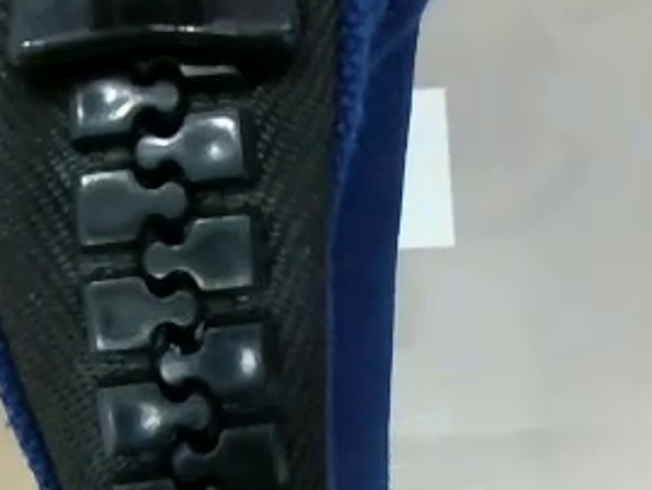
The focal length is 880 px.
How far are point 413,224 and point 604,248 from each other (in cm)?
6.4

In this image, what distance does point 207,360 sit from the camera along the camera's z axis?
62 mm

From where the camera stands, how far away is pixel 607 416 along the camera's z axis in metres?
0.284

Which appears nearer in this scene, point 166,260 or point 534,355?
point 166,260

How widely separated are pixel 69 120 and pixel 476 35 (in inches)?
8.96

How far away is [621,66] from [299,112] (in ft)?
0.712

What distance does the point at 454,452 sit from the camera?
0.308 metres

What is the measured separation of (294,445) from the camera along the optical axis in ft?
0.218

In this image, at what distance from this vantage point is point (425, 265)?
295 mm

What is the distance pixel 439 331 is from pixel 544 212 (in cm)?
5.5

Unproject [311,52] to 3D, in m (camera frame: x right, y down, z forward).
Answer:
(-0.001, -0.015, 0.066)

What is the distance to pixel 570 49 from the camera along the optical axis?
26.0 cm

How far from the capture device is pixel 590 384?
0.931 feet

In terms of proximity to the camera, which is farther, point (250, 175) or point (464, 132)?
point (464, 132)

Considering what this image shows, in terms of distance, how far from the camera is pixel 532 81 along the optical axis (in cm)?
26.7

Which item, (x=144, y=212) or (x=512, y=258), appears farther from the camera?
(x=512, y=258)

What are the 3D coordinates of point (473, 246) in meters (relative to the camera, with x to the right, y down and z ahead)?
(0.048, 0.000, 0.287)

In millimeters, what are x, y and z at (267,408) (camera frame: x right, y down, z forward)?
(-4, 12, 63)

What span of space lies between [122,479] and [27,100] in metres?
0.029

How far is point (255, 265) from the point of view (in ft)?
0.201
